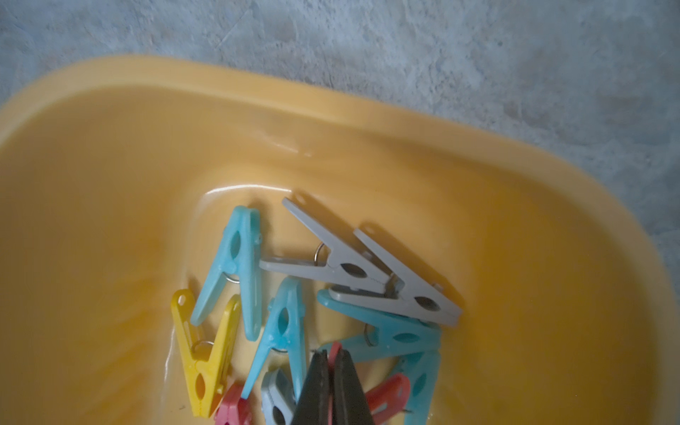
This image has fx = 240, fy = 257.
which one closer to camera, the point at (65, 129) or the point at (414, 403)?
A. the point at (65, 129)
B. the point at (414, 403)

A

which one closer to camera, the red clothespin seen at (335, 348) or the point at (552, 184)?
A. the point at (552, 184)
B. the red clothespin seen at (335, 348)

A

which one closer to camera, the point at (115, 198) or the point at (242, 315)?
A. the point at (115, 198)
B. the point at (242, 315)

A

